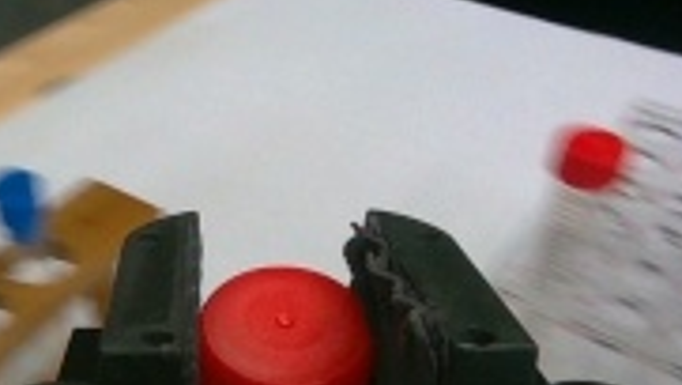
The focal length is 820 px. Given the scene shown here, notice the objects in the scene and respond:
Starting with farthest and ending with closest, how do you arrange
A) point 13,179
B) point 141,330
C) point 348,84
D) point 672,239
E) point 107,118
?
point 348,84, point 107,118, point 672,239, point 13,179, point 141,330

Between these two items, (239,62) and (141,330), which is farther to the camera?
(239,62)

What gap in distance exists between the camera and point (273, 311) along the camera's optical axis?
0.094m

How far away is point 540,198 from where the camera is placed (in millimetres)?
455

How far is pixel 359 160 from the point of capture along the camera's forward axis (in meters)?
0.470

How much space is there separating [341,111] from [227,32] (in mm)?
126

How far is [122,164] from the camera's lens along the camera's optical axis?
17.71 inches

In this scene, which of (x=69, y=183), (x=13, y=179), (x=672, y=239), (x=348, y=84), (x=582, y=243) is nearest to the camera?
(x=13, y=179)

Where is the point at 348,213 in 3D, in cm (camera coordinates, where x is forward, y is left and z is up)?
(43.2, -0.2, -1.1)

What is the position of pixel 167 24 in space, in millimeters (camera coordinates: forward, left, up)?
(635, 136, 130)

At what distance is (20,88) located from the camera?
1.781 feet

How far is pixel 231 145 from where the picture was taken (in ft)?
1.556

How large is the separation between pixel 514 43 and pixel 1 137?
0.349 metres

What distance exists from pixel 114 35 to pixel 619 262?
1.419ft

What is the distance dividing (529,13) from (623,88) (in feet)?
1.911

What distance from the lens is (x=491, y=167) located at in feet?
1.560

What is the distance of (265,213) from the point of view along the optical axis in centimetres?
42.6

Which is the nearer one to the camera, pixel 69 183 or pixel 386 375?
pixel 386 375

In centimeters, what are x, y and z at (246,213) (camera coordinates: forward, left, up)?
(42.4, 5.0, -1.1)

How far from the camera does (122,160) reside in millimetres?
452

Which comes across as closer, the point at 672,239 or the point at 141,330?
the point at 141,330

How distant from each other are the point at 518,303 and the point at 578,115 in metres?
0.268
